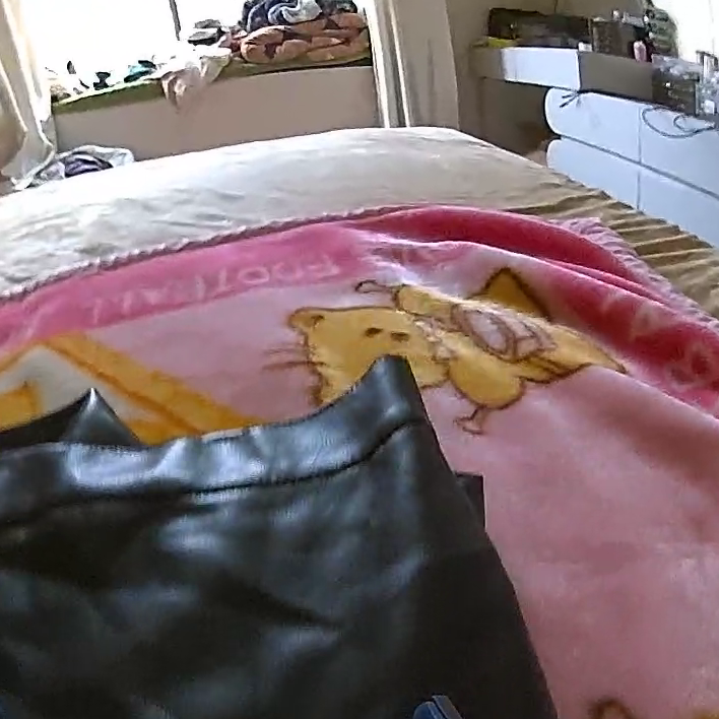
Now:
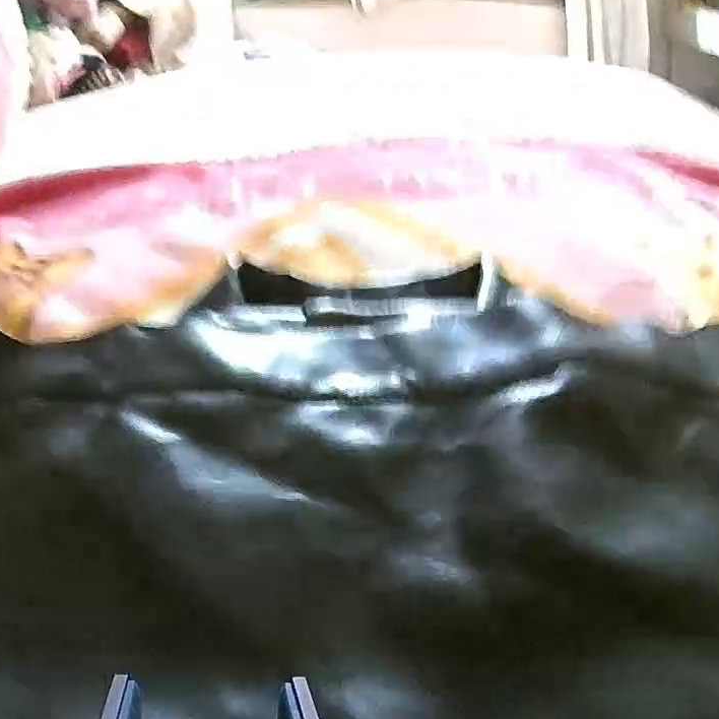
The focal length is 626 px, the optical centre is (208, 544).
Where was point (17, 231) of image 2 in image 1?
out of view
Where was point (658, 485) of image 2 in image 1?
[102, 589]
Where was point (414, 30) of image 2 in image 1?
[224, 113]
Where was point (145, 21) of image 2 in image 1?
out of view
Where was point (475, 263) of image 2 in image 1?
[84, 399]
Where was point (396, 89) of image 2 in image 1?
[167, 194]
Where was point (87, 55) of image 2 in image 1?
out of view
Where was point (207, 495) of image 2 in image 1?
out of view
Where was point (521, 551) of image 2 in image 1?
out of view
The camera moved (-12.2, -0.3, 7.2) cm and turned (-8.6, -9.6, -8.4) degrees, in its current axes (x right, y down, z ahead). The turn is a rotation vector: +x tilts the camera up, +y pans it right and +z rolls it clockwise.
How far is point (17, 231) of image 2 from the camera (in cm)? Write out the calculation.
Same point in image 1: out of view, so can't triangulate
Estimated depth ≈ 52.4 cm
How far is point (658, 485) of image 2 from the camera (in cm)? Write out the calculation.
Same point in image 1: (102, 589)
Lens distortion: too large to triangulate
Estimated depth ≈ 13.7 cm
